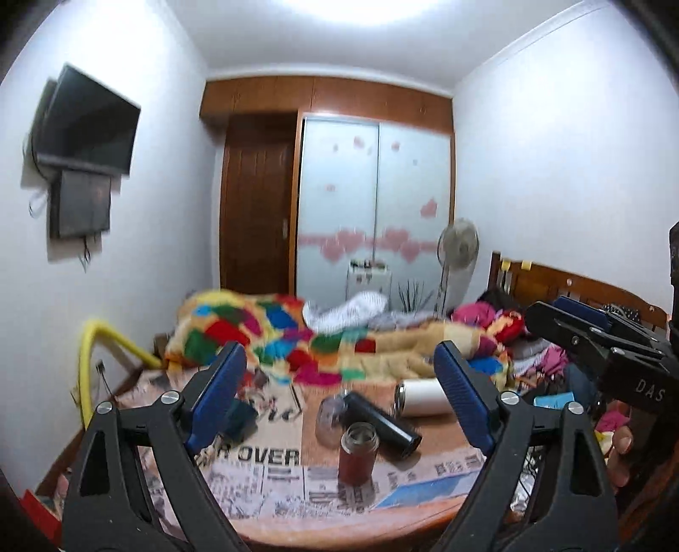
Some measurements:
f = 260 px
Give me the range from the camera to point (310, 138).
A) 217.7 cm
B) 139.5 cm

A

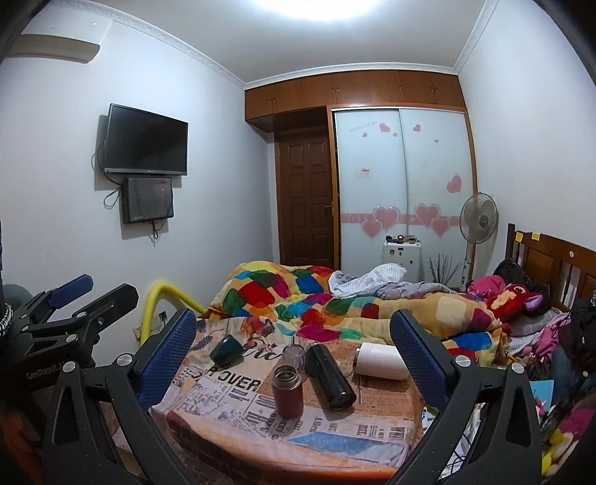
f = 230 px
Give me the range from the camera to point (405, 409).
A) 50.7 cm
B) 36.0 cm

B

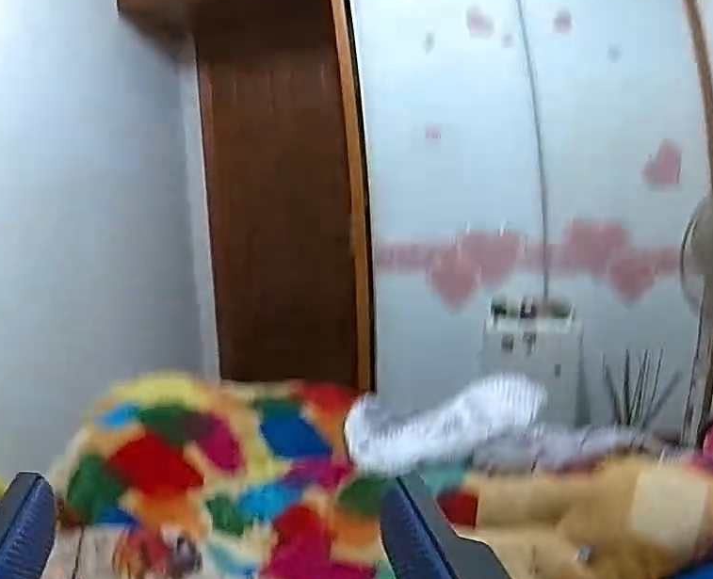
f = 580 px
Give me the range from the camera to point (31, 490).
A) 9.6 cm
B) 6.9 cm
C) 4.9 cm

A

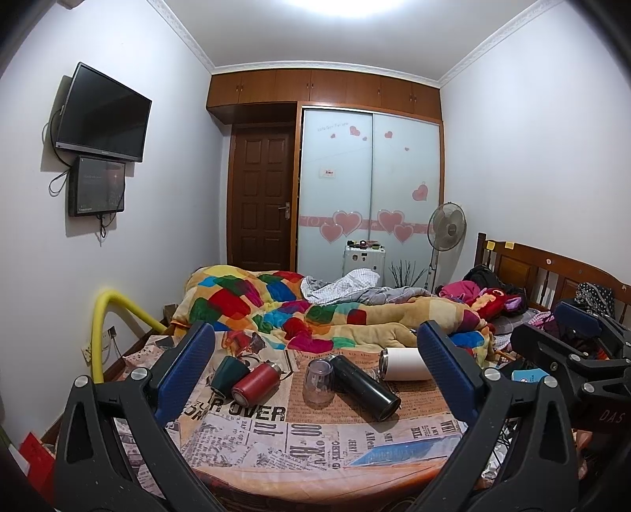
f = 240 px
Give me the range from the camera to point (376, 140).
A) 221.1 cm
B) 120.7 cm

A

